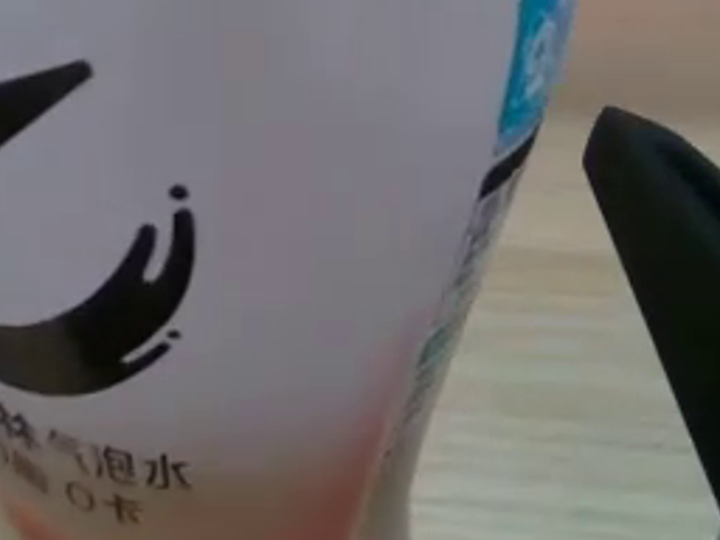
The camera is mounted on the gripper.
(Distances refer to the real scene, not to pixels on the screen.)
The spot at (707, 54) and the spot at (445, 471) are 9.8 in apart.
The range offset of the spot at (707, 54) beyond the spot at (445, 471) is 6.8 in.
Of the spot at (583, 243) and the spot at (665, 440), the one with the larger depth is the spot at (583, 243).
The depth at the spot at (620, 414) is 9.8 in.
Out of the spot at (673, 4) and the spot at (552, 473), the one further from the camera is the spot at (673, 4).
